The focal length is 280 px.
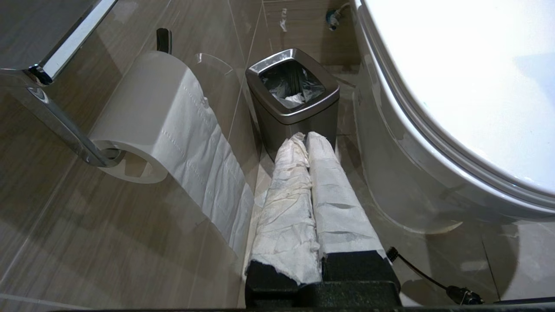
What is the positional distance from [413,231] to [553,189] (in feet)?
1.54

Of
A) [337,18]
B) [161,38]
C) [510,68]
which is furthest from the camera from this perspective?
[337,18]

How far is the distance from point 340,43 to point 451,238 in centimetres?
78.1

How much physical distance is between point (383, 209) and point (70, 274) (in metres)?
0.72

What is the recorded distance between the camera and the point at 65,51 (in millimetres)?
160

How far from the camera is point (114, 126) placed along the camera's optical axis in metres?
0.21

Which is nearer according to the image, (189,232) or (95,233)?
(95,233)

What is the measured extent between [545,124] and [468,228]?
48.8 cm

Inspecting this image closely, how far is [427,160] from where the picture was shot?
0.41 meters

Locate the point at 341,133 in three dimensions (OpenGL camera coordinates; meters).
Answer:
(0.222, 0.098, -0.981)

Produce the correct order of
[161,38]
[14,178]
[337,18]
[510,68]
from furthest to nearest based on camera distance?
1. [337,18]
2. [510,68]
3. [161,38]
4. [14,178]

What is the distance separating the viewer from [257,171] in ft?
3.07

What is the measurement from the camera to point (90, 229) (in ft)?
0.88

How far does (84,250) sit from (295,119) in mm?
499

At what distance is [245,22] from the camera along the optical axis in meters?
0.80

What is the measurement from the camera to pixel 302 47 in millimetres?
1148

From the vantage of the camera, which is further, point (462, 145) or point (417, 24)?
point (417, 24)

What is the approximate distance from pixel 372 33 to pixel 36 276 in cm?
59.4

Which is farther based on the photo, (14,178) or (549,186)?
(549,186)

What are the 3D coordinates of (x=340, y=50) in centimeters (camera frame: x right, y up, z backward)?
(24.8, 44.3, -111.4)

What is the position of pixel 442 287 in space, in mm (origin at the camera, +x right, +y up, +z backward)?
(391, -299, -661)

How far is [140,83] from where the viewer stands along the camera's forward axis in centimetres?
23.0

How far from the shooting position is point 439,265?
2.301ft
